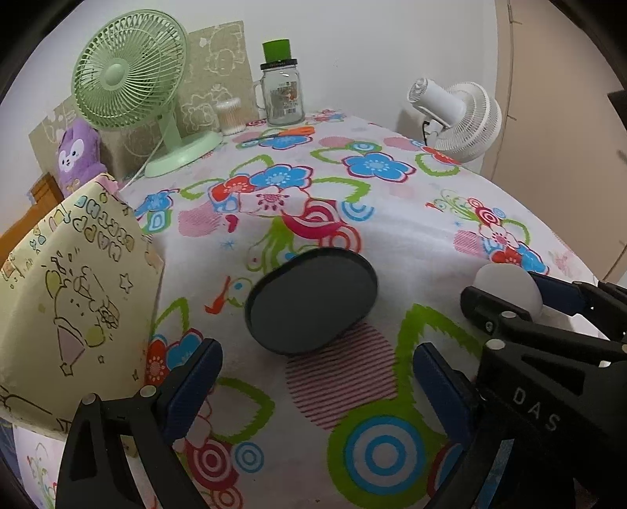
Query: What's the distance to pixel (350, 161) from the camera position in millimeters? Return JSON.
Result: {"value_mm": 259}
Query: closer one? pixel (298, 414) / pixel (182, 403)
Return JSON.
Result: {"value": "pixel (182, 403)"}
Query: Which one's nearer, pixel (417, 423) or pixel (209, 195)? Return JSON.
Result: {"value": "pixel (417, 423)"}
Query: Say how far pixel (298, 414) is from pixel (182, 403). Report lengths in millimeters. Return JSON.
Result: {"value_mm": 55}
